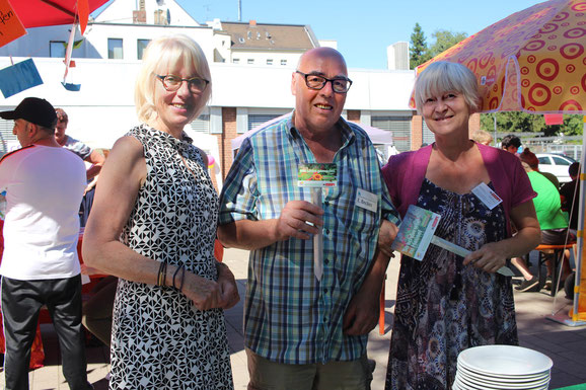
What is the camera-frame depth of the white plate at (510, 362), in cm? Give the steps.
Edges: (458, 356), (552, 363)
Physical span across the line of sight ~ 28.5 cm
Span in pixels = sqrt((552 - 458)**2 + (363 - 356)**2) = 94 px
Focal length ~ 520 px
Distance = focal length * physical span / span in pixels = 520 * 28.5 / 94 = 157.7 cm
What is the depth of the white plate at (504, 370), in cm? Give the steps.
Edges: (456, 371), (551, 376)
Physical span across the line of sight ~ 26.3 cm
Span in pixels = sqrt((551 - 456)**2 + (376 - 371)**2) = 95 px
Distance = focal length * physical span / span in pixels = 520 * 26.3 / 95 = 144.0 cm
